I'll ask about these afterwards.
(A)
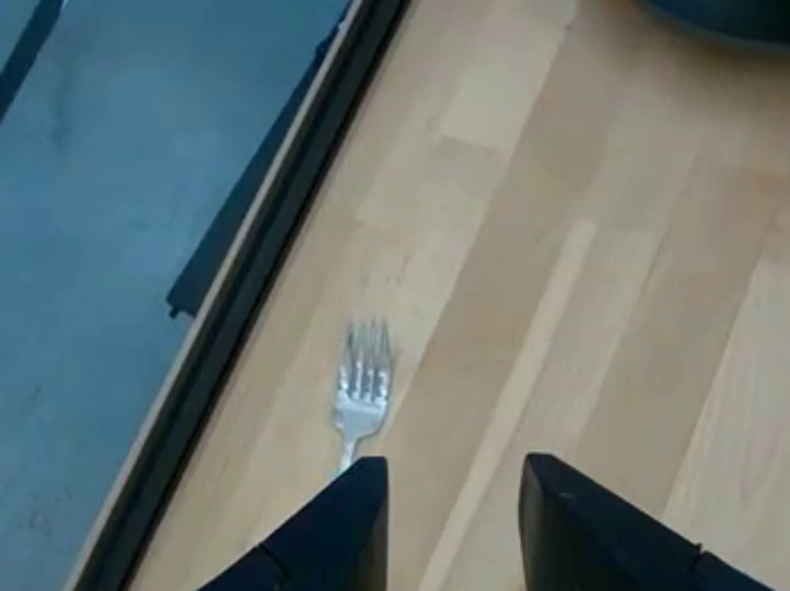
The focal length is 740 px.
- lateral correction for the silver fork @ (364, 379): left
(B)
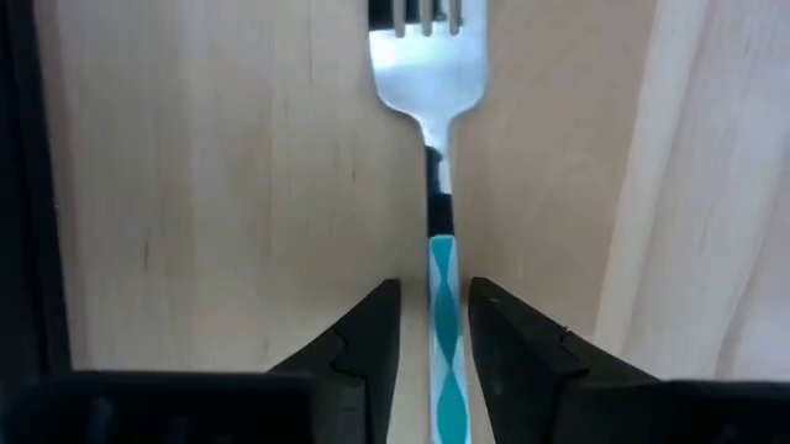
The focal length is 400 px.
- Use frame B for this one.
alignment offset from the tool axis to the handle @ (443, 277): 1 mm to the right; 10 mm up
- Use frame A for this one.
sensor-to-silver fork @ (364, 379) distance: 400 mm
